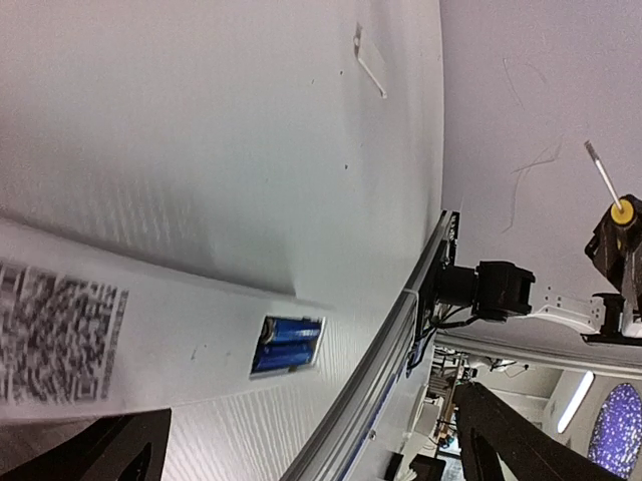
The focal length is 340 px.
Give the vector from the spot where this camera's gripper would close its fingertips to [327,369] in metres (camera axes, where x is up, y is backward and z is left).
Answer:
(-0.039, -0.126, -0.011)

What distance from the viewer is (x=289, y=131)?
144mm

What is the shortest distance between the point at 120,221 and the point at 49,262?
0.076 ft

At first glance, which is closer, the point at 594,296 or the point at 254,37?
the point at 254,37

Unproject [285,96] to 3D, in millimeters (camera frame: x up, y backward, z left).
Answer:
(58, -137, 11)

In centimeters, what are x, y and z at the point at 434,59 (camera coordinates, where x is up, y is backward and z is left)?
(25.6, -43.5, -18.0)

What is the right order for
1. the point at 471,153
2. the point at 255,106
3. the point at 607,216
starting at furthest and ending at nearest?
the point at 471,153 > the point at 607,216 > the point at 255,106

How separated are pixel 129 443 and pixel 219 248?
7.0 centimetres

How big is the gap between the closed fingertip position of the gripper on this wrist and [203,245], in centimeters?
6.2

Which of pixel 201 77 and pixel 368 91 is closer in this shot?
pixel 201 77

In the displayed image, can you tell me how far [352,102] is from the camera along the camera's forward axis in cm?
19.8

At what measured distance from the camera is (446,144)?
23.16 inches

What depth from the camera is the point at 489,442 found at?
70 mm

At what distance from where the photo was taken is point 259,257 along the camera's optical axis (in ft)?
0.449

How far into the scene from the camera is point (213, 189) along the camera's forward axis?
10.9 centimetres

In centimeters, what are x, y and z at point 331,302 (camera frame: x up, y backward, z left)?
(-4.2, -20.8, -1.2)

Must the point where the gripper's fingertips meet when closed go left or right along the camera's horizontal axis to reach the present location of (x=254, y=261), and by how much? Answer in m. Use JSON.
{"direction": "left", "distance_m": 0.023}

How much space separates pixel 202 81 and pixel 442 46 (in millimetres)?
575

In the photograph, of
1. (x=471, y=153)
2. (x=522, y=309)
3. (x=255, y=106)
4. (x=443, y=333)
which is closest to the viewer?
(x=255, y=106)

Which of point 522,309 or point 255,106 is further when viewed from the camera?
point 522,309

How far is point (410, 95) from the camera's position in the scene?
324mm

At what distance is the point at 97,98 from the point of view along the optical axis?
0.222 ft

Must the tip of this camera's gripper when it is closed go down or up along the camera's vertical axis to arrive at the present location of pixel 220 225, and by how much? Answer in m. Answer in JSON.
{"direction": "up", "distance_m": 0.056}

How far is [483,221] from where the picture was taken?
61.5cm

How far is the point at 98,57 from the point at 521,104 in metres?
0.638

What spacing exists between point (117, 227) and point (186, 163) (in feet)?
0.097

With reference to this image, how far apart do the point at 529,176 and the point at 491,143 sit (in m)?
0.096
